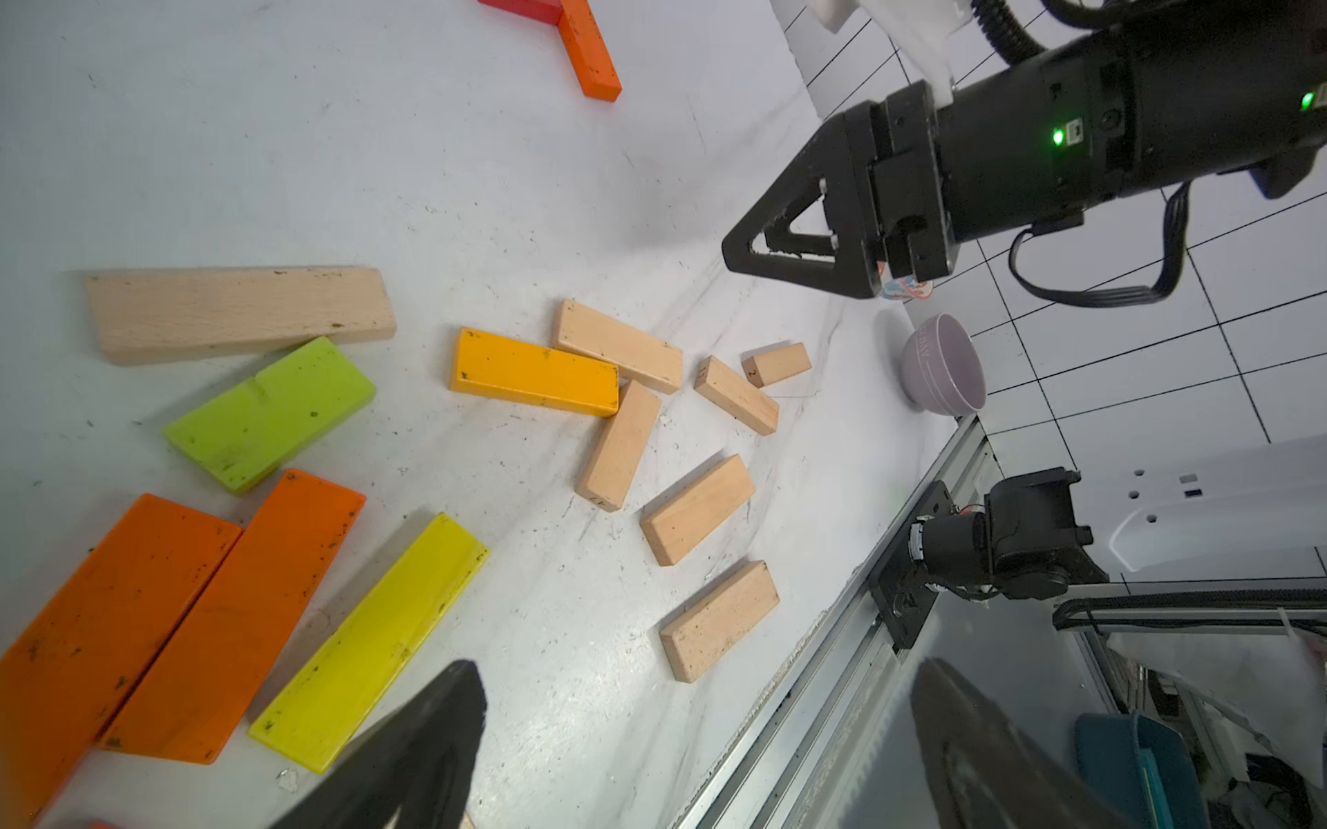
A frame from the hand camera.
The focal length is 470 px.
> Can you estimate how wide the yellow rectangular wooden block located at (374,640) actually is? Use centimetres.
About 2.9 centimetres across.
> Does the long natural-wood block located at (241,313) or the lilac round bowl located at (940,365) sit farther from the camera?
The lilac round bowl is the farther one.
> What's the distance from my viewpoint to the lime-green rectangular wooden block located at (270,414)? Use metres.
Somewhere near 0.181 metres.
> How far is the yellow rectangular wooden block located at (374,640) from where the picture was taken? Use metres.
0.182 metres or so.
